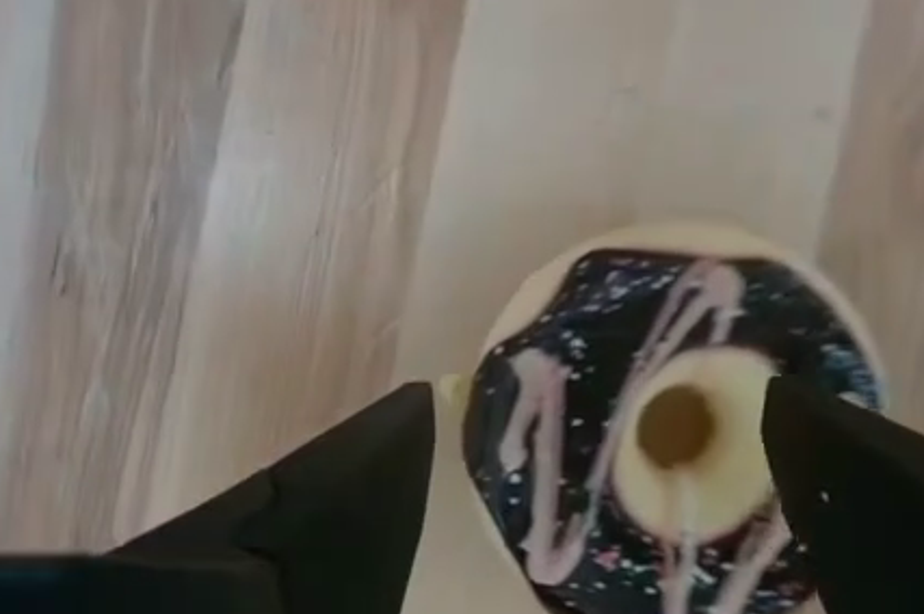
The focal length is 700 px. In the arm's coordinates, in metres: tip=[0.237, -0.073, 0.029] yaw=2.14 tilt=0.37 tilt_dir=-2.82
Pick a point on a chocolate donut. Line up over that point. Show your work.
Chocolate donut: pixel (665, 329)
Spot straight below the gripper: (593, 395)
Offset right in the image ≈ 0.013 m
Offset up in the image ≈ 0.011 m
Image right, in the arm's axes = (cos(yaw), sin(yaw)) = (cos(2.14), sin(2.14)) = (-0.539, 0.842)
Image up, in the arm's axes = (-sin(yaw), cos(yaw)) = (-0.842, -0.539)
Move = offset right · image right + offset up · image up = 0.013 · (-0.539, 0.842) + 0.011 · (-0.842, -0.539) = (-0.016, 0.005) m
New position = tip + move = (0.237, -0.073) + (-0.016, 0.005) = (0.221, -0.068) m
Length of the move = √((-0.016)² + 0.005²) = 0.017 m
Already lined up (within 0.02 m)? 0.017 < 0.02, so yes
